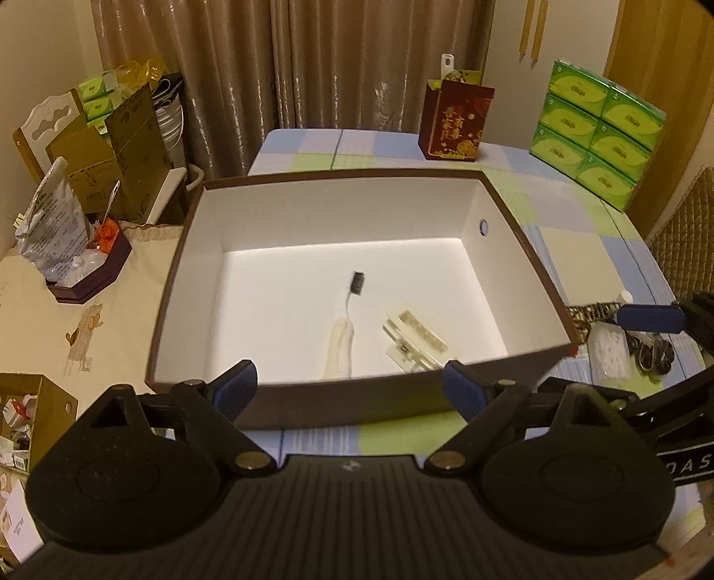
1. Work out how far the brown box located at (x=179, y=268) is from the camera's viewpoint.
The range from the camera to the brown box located at (x=179, y=268) is 26.4 centimeters.
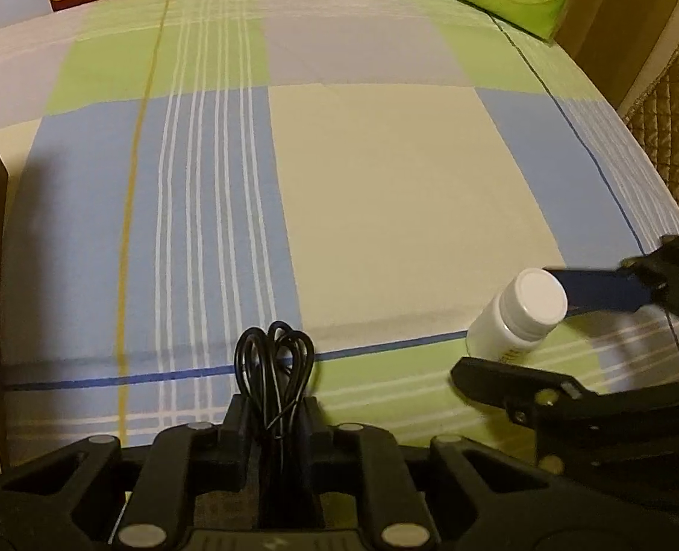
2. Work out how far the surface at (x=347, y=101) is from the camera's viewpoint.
The range from the camera to the surface at (x=347, y=101) is 25.4 centimeters.
